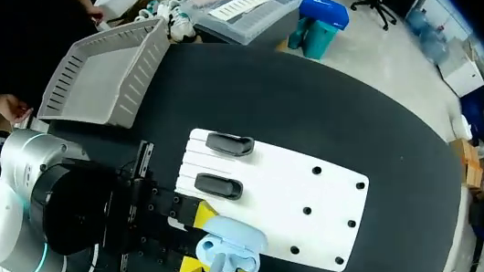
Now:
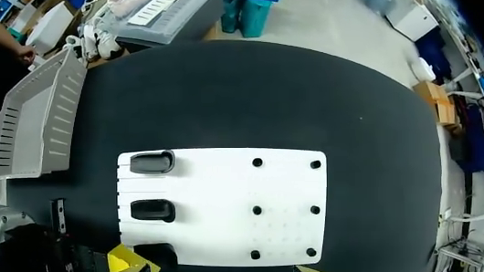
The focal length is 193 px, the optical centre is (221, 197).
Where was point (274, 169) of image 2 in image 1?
[328, 179]
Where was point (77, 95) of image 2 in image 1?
[156, 63]
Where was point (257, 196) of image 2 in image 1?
[310, 199]
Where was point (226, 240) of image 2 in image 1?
[274, 231]
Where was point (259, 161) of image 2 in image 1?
[319, 169]
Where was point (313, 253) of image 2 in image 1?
[340, 262]
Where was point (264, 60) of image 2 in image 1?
[335, 86]
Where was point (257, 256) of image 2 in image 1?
[296, 252]
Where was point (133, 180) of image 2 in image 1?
[202, 155]
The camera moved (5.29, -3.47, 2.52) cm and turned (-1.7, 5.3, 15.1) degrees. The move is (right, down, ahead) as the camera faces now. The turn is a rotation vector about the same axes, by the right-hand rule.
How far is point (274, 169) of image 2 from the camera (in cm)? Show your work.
Same point in image 1: (328, 179)
Lens distortion: too large to triangulate
Depth ≈ 24.1 cm
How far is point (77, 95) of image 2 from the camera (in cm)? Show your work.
Same point in image 1: (156, 63)
Lens distortion: too large to triangulate
Depth ≈ 25.5 cm
